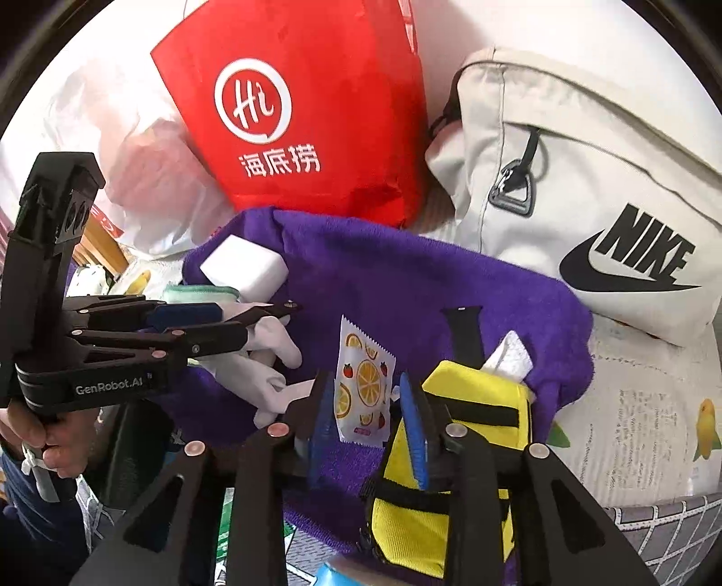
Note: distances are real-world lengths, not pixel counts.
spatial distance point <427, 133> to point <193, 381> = 314 millimetres
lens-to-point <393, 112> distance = 163 millimetres
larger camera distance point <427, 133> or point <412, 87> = point <427, 133>
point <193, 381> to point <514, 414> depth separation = 83 millimetres
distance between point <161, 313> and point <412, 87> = 259 millimetres
